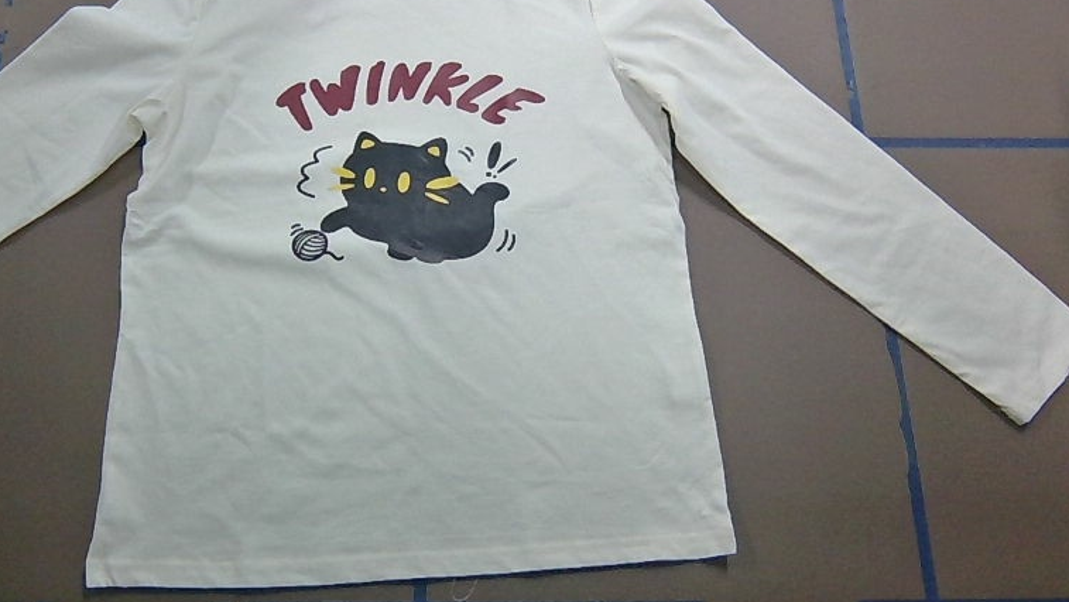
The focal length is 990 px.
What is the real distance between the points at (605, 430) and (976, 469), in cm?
30.1
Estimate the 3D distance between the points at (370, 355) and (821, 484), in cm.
38.0
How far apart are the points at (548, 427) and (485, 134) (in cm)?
27.1
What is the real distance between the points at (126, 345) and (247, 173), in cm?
18.4
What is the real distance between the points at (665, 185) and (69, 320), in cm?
53.1
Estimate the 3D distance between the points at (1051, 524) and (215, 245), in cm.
72.3
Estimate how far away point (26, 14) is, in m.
0.94
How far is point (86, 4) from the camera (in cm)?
93.2
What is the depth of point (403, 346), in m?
0.83
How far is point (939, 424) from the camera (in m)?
0.82
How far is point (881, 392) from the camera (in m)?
0.82
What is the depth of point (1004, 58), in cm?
93.7
